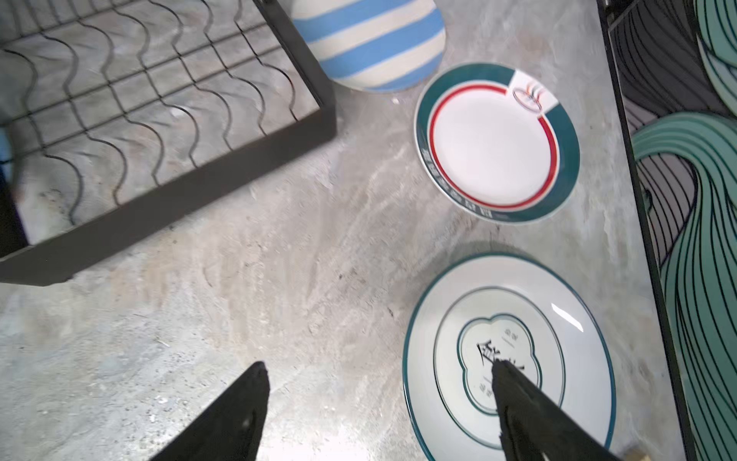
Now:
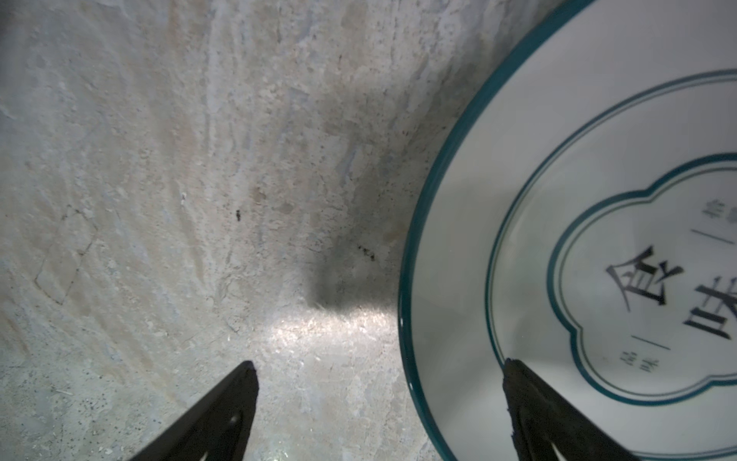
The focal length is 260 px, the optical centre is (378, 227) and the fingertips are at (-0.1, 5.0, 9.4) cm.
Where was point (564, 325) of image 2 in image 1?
[461, 367]
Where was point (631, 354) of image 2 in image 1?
[483, 386]
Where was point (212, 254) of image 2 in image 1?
[318, 289]
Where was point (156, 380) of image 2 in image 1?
[242, 351]
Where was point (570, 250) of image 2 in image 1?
[464, 335]
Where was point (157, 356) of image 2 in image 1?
[254, 335]
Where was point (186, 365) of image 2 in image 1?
[269, 345]
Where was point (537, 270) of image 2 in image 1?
[453, 341]
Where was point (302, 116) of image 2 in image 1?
[382, 251]
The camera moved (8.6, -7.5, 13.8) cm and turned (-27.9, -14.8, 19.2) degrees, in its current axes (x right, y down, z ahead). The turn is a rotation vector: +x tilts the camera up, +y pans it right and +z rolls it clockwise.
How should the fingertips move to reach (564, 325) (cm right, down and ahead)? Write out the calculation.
In image 1: (461, 367)
Lens distortion: small, but non-square pixels can throw off triangulation
Estimated depth ≈ 10.3 cm
Right of the camera ≈ 7.4 cm
Down from the camera ≈ 3.7 cm
From the fingertips = (right, down, depth) - fingertips = (7.4, 3.7, 10.3) - (-0.1, 5.0, 9.4) = (7.5, -1.3, 0.9) cm
Between the fingers? no
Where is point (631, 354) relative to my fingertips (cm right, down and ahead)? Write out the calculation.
In image 1: (483, 386)
Lens distortion: small, but non-square pixels can throw off triangulation
Estimated depth ≈ 10.2 cm
Right of the camera ≈ 9.9 cm
Down from the camera ≈ 4.7 cm
From the fingertips = (right, down, depth) - fingertips = (9.9, 4.7, 10.2) - (-0.1, 5.0, 9.4) = (10.0, -0.3, 0.8) cm
Between the fingers? no
